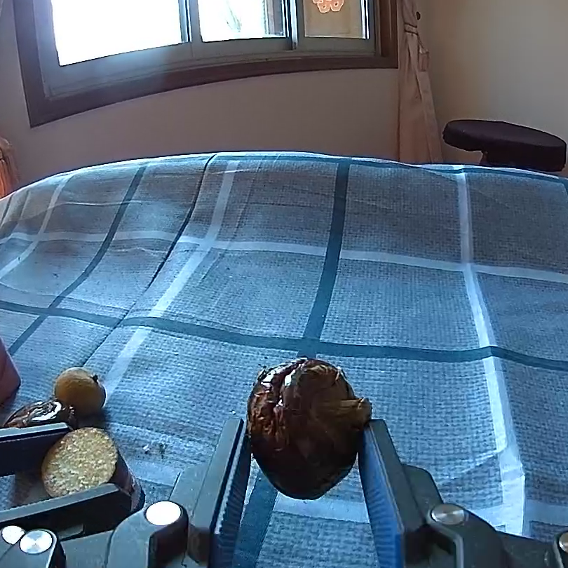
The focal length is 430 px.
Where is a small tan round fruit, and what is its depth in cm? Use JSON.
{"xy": [79, 388], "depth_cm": 19.7}
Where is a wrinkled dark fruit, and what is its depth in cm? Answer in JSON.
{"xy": [305, 417], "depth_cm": 10.8}
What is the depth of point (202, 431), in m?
0.196
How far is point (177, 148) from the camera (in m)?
1.301
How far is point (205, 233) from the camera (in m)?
0.353
